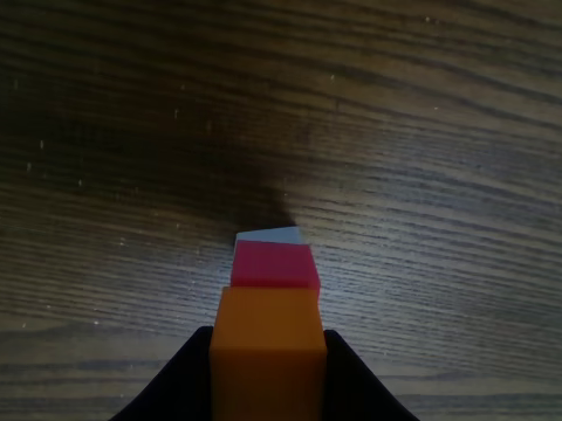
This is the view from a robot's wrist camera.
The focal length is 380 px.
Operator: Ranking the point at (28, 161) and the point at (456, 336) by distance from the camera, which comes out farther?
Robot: the point at (456, 336)
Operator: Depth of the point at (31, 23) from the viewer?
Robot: 130 mm
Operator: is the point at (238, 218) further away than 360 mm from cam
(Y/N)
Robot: N
